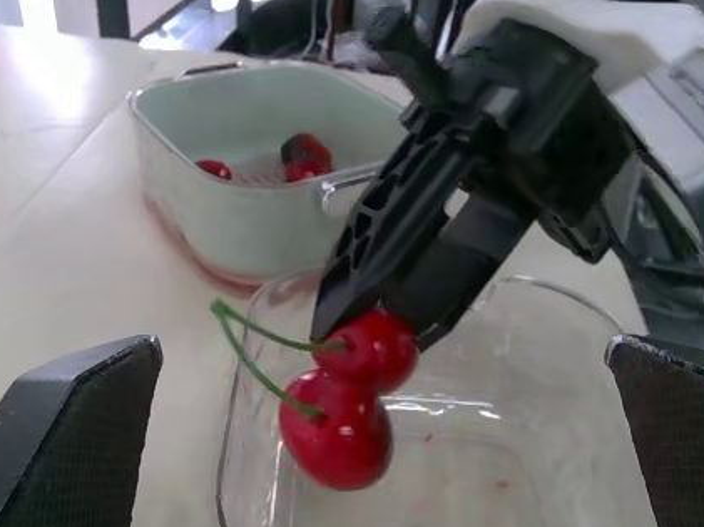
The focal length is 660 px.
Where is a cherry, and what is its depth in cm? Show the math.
Pixel: (336, 440)
Endpoints: (280, 410), (390, 455)
Span in pixels = sqrt((390 - 280)**2 + (455 - 410)**2) = 119 px
True span ~ 3.6 cm
Distance from the camera = focal length * true span / span in pixels = 660 * 3.6 / 119 = 20.0 cm
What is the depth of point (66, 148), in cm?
48.6
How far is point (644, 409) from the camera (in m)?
0.089
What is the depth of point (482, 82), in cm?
16.7
